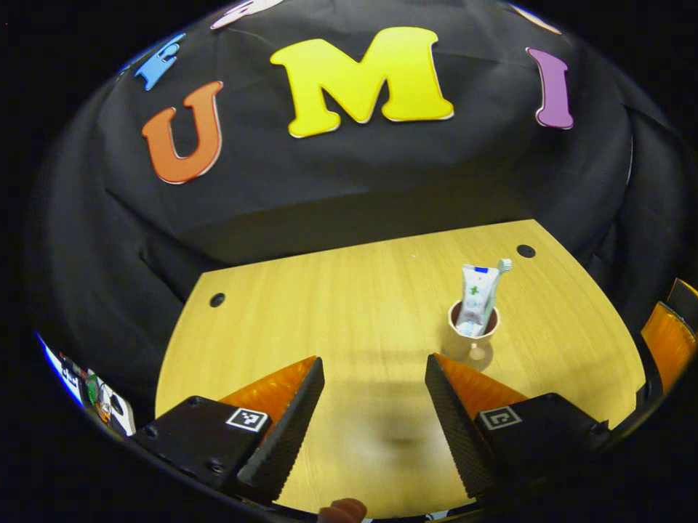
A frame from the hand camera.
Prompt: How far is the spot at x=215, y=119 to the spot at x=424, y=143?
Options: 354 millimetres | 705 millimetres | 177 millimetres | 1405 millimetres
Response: 354 millimetres

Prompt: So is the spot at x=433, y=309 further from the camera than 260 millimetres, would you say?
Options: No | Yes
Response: Yes

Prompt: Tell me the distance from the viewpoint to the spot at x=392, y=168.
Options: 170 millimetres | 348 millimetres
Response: 348 millimetres

